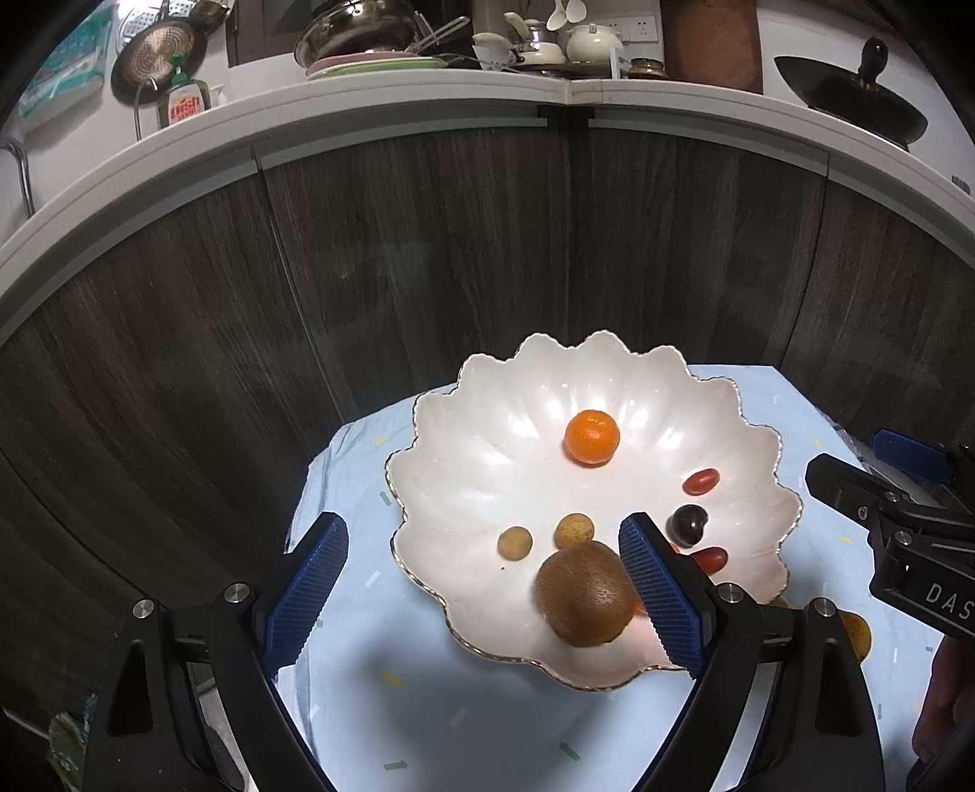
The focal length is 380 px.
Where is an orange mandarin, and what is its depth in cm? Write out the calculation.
Position in the image: (592, 436)
Endpoints: (582, 465), (601, 411)
Span in the image = sqrt((601 - 582)^2 + (465 - 411)^2) = 57 px
True span ≈ 4.6 cm
Distance from the camera = focal length * true span / span in the image = 380 * 4.6 / 57 = 30.7 cm
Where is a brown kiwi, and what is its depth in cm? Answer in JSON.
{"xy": [587, 594], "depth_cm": 17.1}
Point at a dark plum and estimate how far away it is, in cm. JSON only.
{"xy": [689, 524], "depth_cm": 22.4}
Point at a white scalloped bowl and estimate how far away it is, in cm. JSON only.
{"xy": [488, 463], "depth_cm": 29.7}
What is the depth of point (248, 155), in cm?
22.0
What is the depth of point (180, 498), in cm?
31.5
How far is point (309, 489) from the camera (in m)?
0.298
